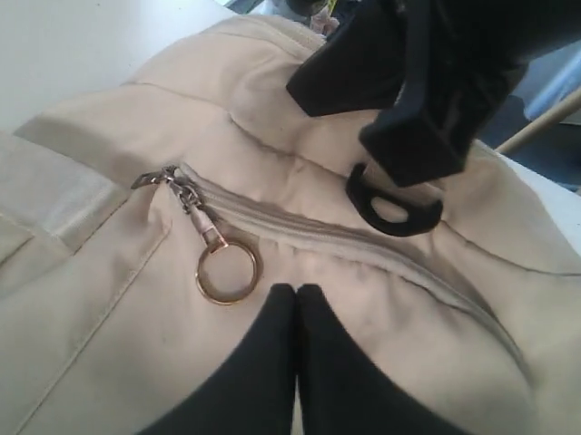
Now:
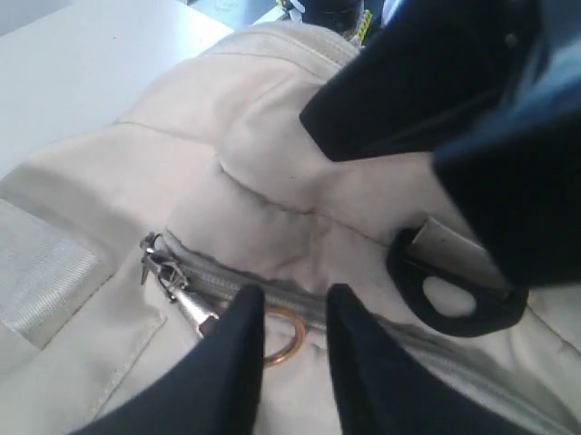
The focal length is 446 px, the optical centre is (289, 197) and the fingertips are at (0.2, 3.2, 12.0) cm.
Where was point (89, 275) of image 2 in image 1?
[110, 198]
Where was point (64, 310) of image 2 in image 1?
[92, 223]
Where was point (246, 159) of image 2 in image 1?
[248, 112]
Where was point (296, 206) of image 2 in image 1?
[282, 149]
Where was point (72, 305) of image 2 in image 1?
[97, 221]
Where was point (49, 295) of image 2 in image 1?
[82, 211]
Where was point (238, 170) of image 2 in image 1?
[242, 121]
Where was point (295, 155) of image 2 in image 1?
[283, 111]
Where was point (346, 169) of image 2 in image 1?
[318, 122]
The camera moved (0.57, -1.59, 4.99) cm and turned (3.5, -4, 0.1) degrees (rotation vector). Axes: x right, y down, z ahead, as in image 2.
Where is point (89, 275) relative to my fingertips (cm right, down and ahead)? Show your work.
Same point in image 1: (110, 198)
Lens distortion: small
Without the rotation = (110, 198) rotated by (-3.5, 4, -0.1) degrees = (145, 225)
Parallax in x = 145 − 89 = 56 px
Pixels from centre = 145 − 289 = -144 px
Depth = (focal length × move right − pixels from centre × move ahead) / parallax = (446 × 0.57 − (-144) × 4.99) / 56 = (254.22 − (-718.56)) / 56 = 972.78 / 56 = 17.4 cm
Right of the camera = (x − centre x) × depth / focal length = (89 − 289) × 17.4 / 446 = -7.8 cm
Down from the camera = (y − centre y) × depth / focal length = (275 − 197) × 17.4 / 446 = 3.0 cm
Offset = (right, down, depth) − fingertips = (-7.8, 3.0, 17.4) − (0.2, 3.2, 12.0) = (-8.0, -0.2, 5.4) cm
Is that point where the fingertips would close? no
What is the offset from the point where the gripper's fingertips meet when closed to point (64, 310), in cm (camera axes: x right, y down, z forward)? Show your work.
Same point in image 1: (92, 223)
Lens distortion: small
Without the rotation = (92, 223) rotated by (-3.5, 4, -0.1) degrees = (127, 250)
Parallax in x = 127 − 64 = 63 px
Pixels from centre = 127 − 289 = -162 px
Depth = (focal length × move right − pixels from centre × move ahead) / parallax = (446 × 0.57 − (-162) × 4.99) / 63 = (254.22 − (-808.38)) / 63 = 1062.6 / 63 = 16.9 cm
Right of the camera ≈ -8.3 cm
Down from the camera ≈ 4.2 cm
Offset = (right, down, depth) − fingertips = (-8.3, 4.2, 16.9) − (0.2, 3.2, 12.0) = (-8.5, 1.0, 4.9) cm
Is that point where the fingertips would close? no
